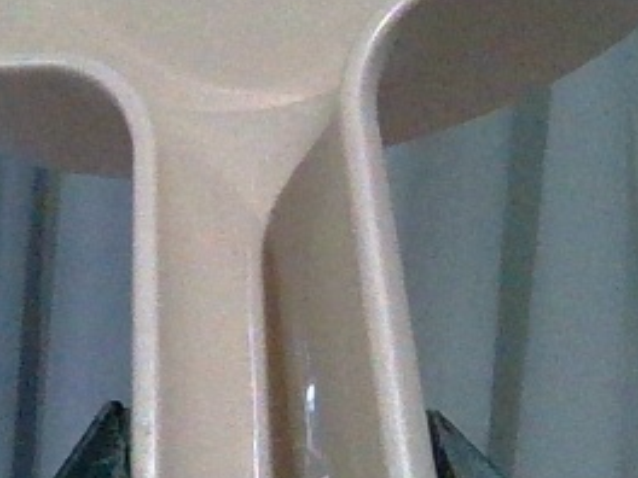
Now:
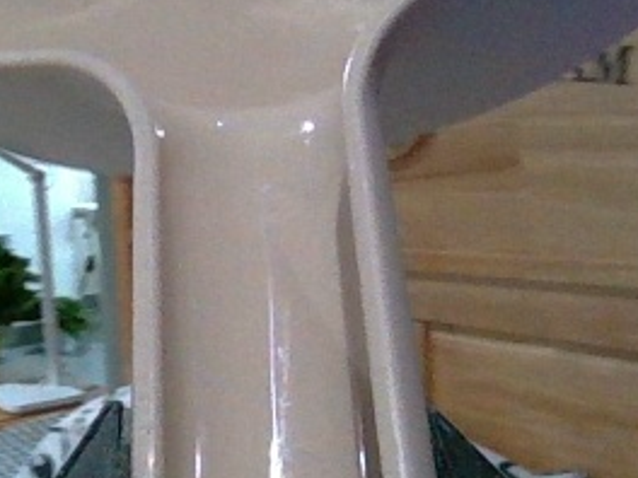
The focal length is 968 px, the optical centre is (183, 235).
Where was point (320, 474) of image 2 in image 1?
moved
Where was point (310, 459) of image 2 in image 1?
moved
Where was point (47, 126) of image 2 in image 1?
moved
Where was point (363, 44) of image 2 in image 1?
moved
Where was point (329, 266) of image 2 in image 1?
moved
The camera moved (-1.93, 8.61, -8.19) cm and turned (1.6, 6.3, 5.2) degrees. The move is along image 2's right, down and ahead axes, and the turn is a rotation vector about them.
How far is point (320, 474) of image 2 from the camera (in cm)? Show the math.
In image 1: it moved, so can't triangulate
Estimated depth ≈ 9.3 cm
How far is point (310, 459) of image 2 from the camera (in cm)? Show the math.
In image 1: it moved, so can't triangulate
Estimated depth ≈ 9.4 cm
